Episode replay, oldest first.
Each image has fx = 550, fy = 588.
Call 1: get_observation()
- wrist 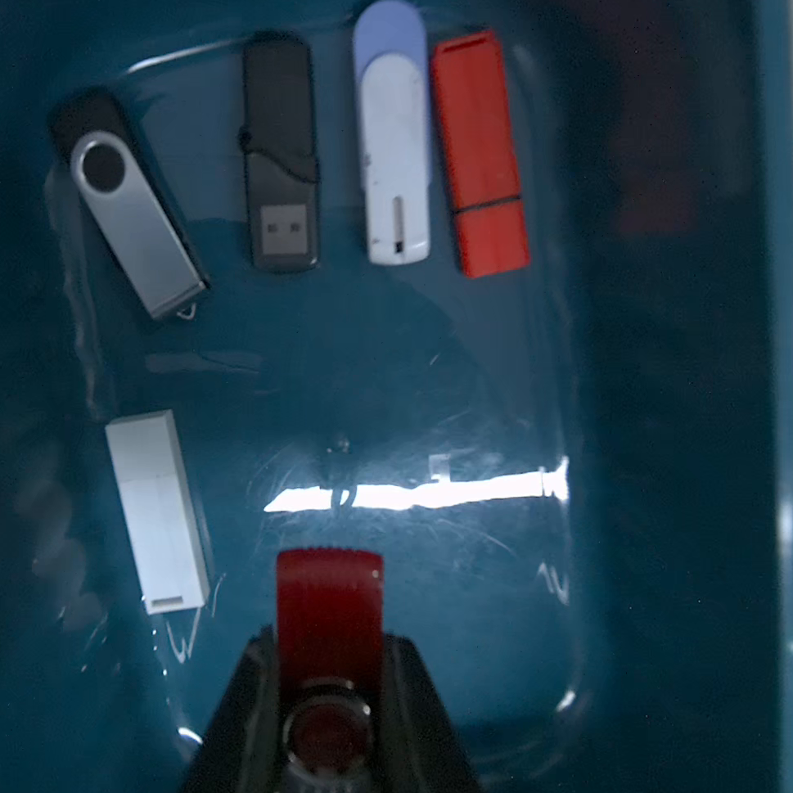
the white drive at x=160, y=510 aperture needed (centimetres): 2.0
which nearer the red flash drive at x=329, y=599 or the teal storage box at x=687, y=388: red flash drive
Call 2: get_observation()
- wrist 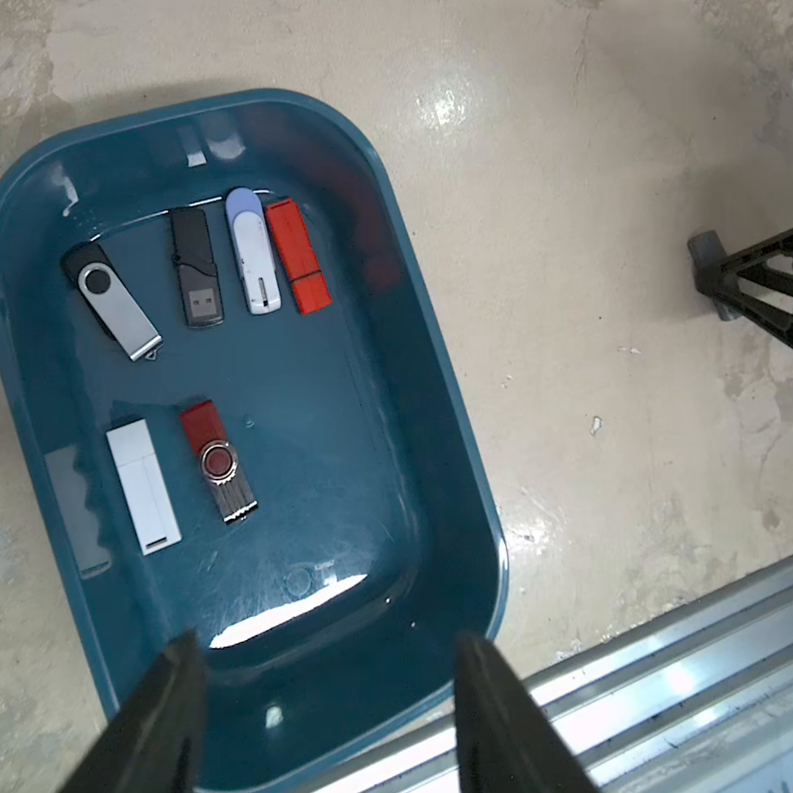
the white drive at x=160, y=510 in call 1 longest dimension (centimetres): 5.6
